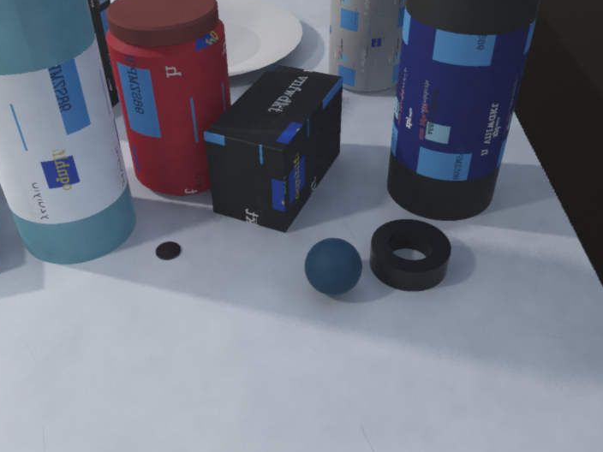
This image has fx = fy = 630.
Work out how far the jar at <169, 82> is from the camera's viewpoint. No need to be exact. ~46 centimetres.
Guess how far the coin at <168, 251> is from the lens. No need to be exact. ~48 centimetres.
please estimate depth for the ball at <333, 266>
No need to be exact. ~42 centimetres.
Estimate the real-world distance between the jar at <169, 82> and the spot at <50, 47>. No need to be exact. ~10 centimetres.
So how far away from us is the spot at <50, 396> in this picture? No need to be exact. ~38 centimetres.
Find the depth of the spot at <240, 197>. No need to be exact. ~49 centimetres.
